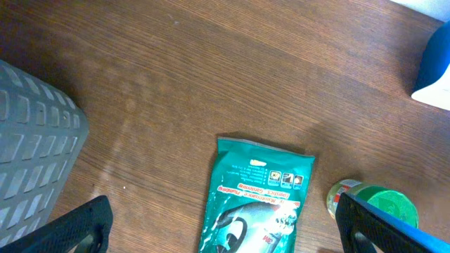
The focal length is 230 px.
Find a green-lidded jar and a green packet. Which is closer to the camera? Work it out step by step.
Green-lidded jar: at (388, 199), depth ≈ 25.6 cm
Green packet: at (261, 173), depth ≈ 31.1 cm
Compare the depths: 25.6 < 31.1
Answer: green-lidded jar
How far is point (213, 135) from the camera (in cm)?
33.8
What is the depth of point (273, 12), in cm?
35.9
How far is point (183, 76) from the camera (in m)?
0.34
